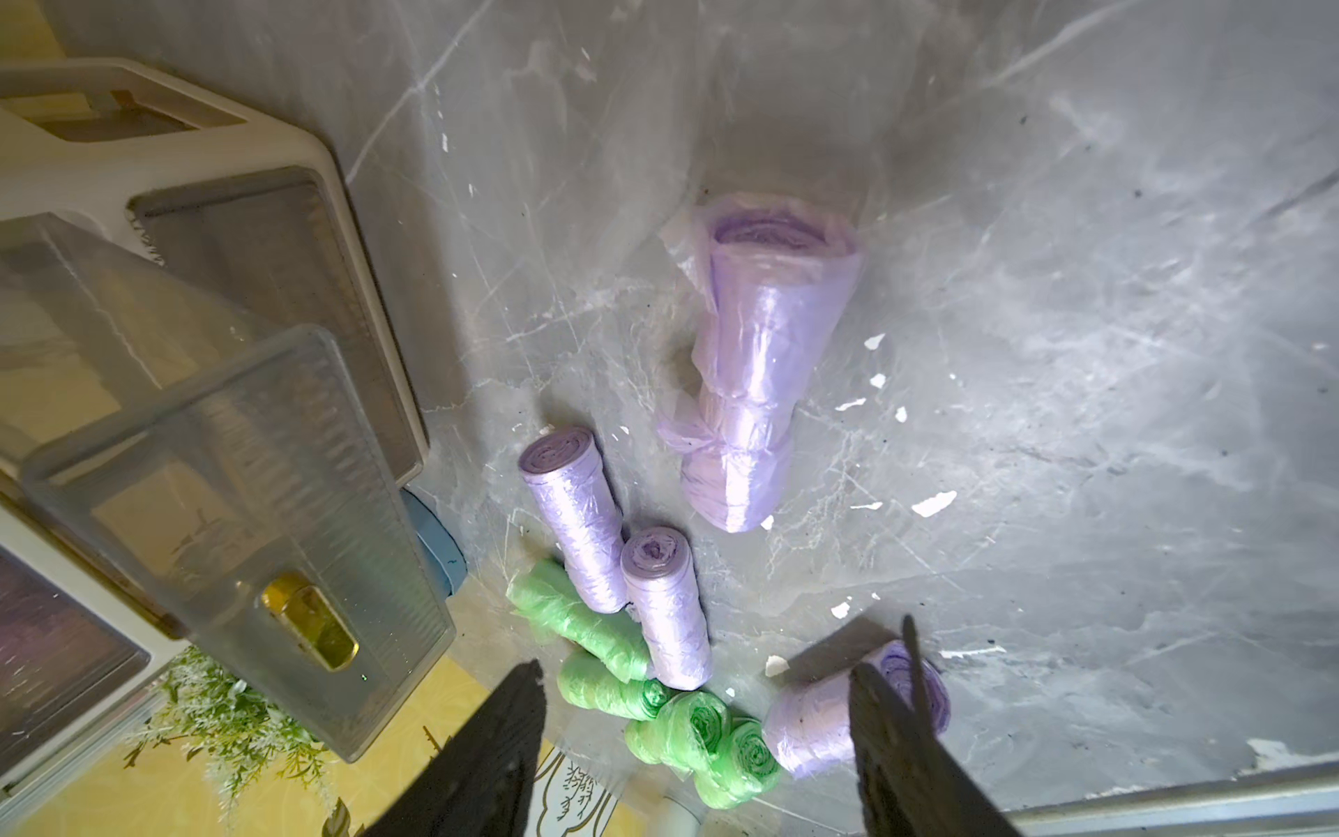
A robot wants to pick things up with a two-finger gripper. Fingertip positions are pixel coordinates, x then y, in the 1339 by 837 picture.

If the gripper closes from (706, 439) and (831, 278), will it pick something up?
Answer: No

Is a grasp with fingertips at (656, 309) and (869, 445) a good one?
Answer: Yes

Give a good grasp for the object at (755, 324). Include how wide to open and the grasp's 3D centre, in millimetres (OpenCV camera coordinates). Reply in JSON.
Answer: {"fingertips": [[660, 316], [863, 434]], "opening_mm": 80, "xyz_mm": [26, -15, 163]}

